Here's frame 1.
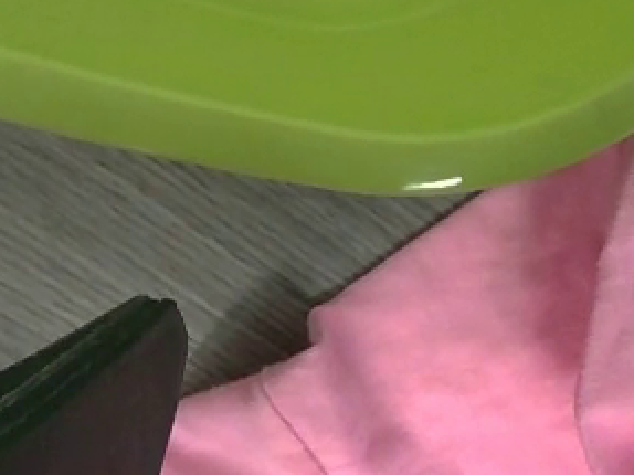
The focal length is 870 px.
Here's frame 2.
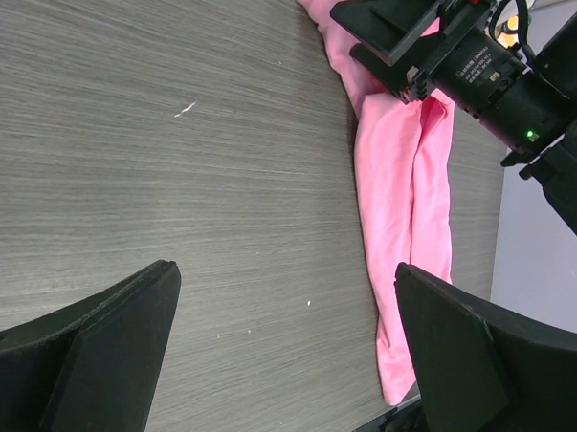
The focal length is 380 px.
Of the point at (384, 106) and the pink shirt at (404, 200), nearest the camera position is the point at (384, 106).
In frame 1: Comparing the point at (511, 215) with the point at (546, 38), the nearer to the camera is the point at (546, 38).
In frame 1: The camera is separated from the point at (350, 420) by 197 mm.
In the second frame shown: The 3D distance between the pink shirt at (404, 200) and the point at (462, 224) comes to 207 mm.
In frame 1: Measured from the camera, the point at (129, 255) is 192 mm away.
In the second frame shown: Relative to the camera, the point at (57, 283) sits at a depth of 259 mm.
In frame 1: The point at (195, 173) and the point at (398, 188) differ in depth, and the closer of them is the point at (398, 188).
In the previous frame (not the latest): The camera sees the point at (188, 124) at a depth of 108 mm.
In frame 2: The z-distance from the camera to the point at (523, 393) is 66 mm.
